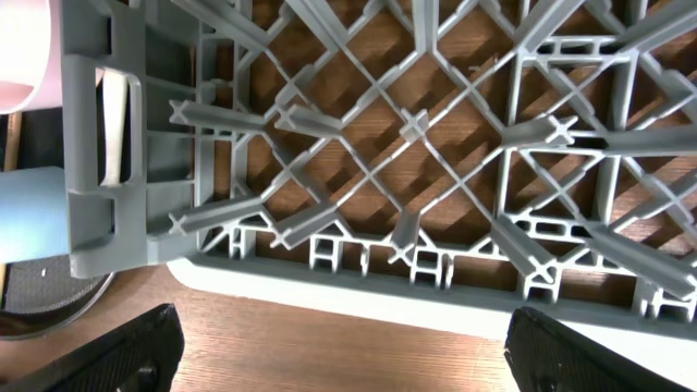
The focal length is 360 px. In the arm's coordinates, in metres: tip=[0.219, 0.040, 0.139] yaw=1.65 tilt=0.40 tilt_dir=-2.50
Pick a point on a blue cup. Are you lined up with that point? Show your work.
Blue cup: pixel (33, 212)
Going straight down, the gripper lands at: (395, 227)
Error right in the image ≈ -0.260 m
Error up in the image ≈ 0.007 m
Image right, in the arm's axes = (cos(yaw), sin(yaw)) = (cos(1.65), sin(1.65)) = (-0.079, 0.997)
Image up, in the arm's axes = (-sin(yaw), cos(yaw)) = (-0.997, -0.079)
Move = error right × image right + error up × image up = -0.260 × (-0.079, 0.997) + 0.007 × (-0.997, -0.079) = (0.014, -0.260) m
Goal = tip + move = (0.219, 0.040) + (0.014, -0.260) = (0.233, -0.220) m
Length of the move = √(0.014² + (-0.260)²) = 0.260 m
Lined up (within 0.02 m)? 0.260 ≥ 0.02, so no
